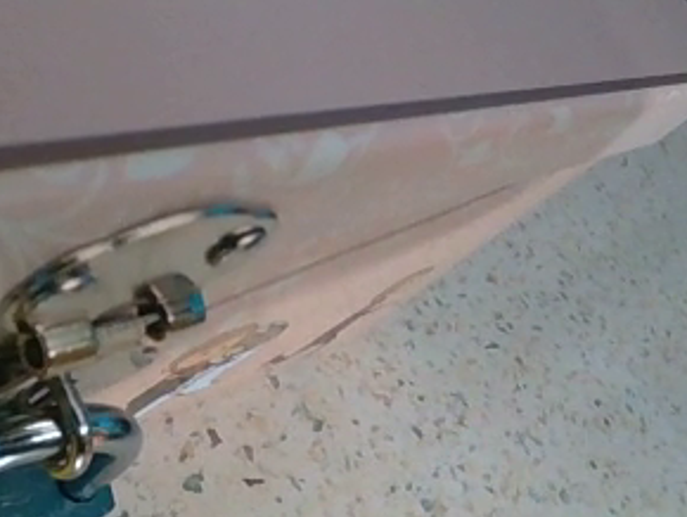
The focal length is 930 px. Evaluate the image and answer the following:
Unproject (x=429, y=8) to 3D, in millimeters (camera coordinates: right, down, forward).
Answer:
(10, -29, 110)

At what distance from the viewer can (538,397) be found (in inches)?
8.81

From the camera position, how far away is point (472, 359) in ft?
0.705

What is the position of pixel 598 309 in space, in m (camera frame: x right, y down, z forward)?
(0.072, 0.015, 0.267)

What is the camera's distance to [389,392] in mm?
190

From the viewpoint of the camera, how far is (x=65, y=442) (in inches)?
3.51

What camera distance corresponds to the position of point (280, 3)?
0.309 feet

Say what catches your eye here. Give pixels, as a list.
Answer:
- metal clasp (133, 276)

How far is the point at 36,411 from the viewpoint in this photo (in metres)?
0.087

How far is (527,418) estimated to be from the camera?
216 mm

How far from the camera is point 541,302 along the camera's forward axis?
0.816ft
